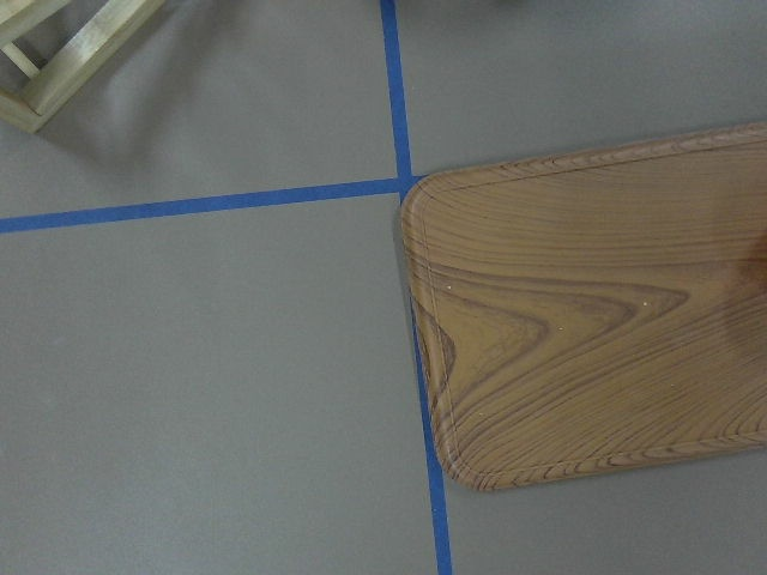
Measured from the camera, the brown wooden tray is 37.5 centimetres away.
